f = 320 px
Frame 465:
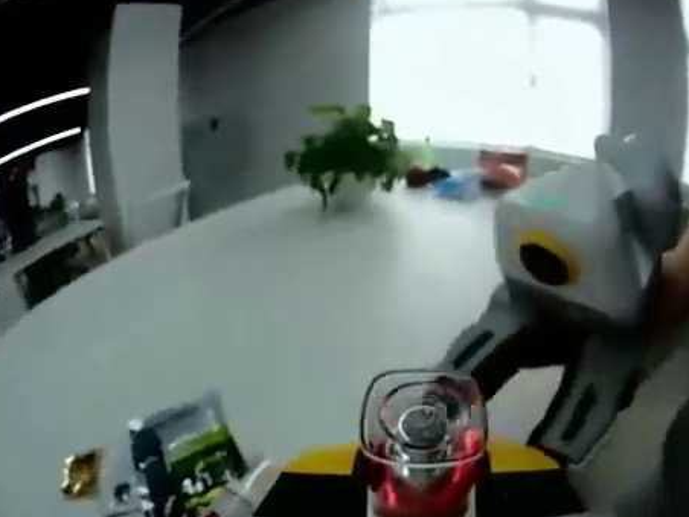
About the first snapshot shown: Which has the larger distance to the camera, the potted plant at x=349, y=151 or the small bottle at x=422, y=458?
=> potted plant
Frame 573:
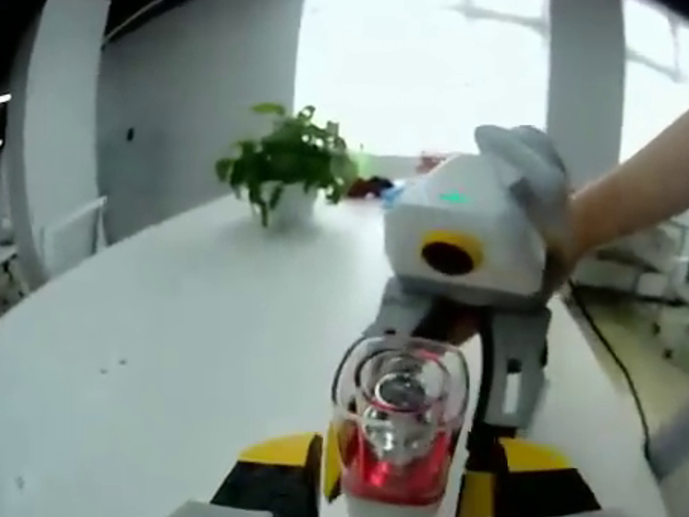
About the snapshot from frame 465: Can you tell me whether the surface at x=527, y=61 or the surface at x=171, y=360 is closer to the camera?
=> surface at x=171, y=360
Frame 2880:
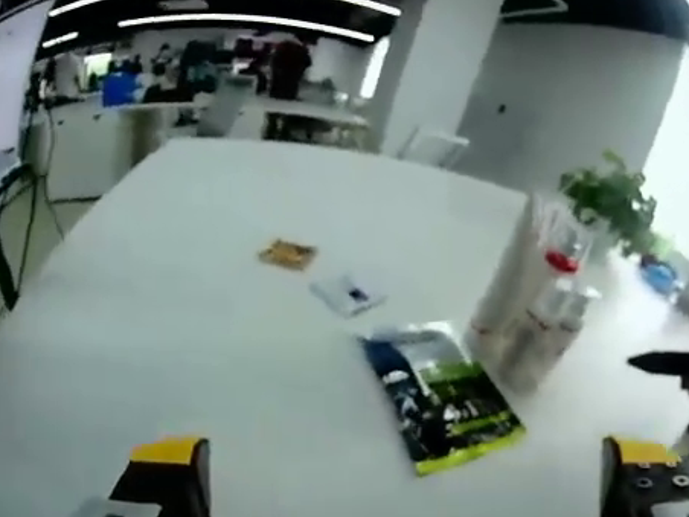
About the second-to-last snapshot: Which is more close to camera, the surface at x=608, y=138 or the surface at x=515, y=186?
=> surface at x=515, y=186
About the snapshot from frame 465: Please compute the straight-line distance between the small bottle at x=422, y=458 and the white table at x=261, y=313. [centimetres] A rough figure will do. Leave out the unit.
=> 43
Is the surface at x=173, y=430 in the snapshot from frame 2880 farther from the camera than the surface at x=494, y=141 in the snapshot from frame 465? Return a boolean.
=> false
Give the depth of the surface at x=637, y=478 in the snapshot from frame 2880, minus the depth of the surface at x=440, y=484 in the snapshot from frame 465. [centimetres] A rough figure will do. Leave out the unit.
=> -4
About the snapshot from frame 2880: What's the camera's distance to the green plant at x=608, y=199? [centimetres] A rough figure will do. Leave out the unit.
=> 72
